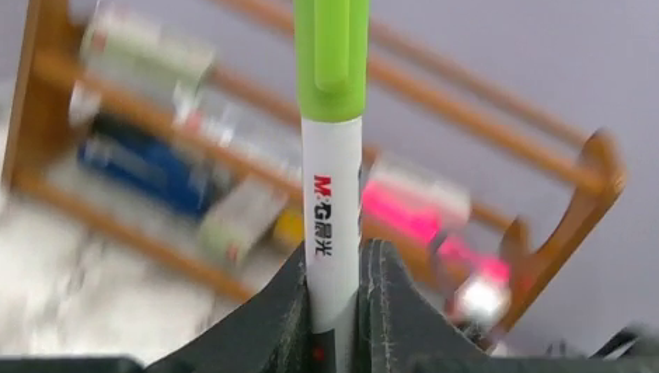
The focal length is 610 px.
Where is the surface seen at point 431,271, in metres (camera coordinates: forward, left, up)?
(0.536, -0.091, -0.075)

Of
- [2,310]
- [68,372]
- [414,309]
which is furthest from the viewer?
[2,310]

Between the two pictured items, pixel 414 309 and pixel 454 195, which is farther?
pixel 454 195

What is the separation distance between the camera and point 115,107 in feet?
1.78

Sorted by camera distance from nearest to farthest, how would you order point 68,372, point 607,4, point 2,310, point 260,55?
point 68,372 < point 2,310 < point 607,4 < point 260,55

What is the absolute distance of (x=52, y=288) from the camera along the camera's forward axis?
0.56 metres

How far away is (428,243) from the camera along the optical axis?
548 millimetres

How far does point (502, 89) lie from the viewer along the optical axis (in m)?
0.68

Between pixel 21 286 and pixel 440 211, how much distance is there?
37.8cm

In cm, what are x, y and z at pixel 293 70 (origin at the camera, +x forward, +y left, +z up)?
(77.0, 4.3, 14.6)

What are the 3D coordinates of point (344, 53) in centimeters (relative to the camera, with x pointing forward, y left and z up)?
(9.1, -0.2, 2.0)

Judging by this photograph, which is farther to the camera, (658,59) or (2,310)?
(658,59)

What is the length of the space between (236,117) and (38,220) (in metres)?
0.22

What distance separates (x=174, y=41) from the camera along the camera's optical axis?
60.0 centimetres

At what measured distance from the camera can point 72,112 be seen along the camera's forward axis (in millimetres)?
656

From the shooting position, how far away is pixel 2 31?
2.340 ft

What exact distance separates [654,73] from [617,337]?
1.415 ft

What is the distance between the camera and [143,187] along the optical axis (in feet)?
2.23

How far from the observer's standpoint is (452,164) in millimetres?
737

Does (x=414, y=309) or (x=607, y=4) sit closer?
(x=414, y=309)

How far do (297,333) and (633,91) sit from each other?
2.102ft

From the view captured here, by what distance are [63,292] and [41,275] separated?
27 millimetres

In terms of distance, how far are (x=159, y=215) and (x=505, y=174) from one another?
399 mm
